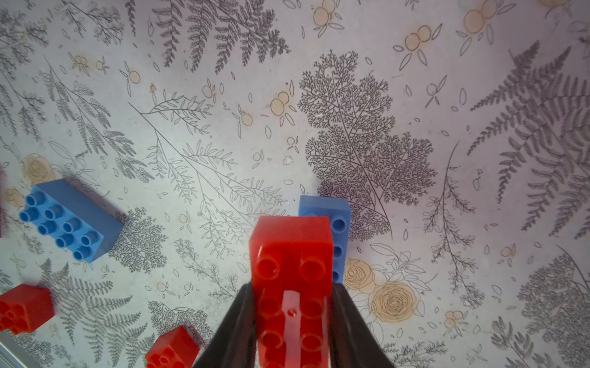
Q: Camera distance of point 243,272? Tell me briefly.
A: The camera is 18.0 cm from point 243,272.
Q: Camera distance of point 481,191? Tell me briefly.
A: The camera is 14.9 cm from point 481,191.
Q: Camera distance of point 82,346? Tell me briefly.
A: The camera is 21.7 cm from point 82,346.
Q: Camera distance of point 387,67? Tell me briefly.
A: The camera is 13.6 cm from point 387,67.
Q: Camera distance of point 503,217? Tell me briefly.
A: The camera is 15.1 cm from point 503,217.
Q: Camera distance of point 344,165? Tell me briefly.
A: The camera is 15.3 cm from point 344,165.
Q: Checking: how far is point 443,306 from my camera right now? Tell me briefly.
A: 17.2 cm or so.
